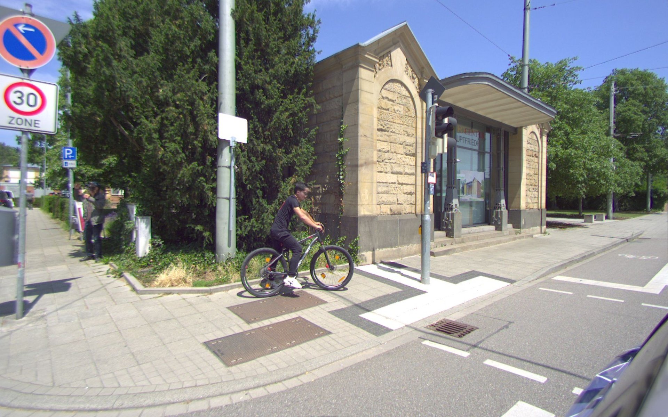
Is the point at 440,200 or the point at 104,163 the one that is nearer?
the point at 104,163

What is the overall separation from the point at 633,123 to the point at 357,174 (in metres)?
37.3

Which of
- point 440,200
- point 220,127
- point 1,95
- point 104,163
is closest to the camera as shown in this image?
point 1,95

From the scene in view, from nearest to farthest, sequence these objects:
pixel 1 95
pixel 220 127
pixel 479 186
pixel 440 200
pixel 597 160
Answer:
1. pixel 1 95
2. pixel 220 127
3. pixel 440 200
4. pixel 479 186
5. pixel 597 160

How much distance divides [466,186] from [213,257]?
858cm

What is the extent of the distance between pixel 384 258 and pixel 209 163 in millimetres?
4248

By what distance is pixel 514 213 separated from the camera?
13.5 metres

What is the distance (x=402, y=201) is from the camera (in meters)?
8.46

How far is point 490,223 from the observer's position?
12.6m

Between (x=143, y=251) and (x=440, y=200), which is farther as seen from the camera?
(x=440, y=200)

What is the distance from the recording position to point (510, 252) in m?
9.34

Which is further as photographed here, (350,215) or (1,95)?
(350,215)

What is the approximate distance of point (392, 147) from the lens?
816 cm

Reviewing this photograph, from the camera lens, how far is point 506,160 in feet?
44.9

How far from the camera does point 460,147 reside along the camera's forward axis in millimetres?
11487

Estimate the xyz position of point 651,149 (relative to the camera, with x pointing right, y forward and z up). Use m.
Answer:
(31.18, 33.41, 5.17)

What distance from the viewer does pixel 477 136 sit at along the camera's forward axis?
12280 mm

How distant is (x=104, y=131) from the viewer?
714 cm

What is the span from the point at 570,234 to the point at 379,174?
10780 mm

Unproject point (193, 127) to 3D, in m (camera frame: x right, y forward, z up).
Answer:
(-2.43, 6.16, 1.32)

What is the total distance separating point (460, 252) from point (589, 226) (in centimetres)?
1338

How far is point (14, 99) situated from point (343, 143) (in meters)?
5.39

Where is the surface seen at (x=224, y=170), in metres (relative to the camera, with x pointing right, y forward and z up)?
(-1.89, 6.21, 0.59)
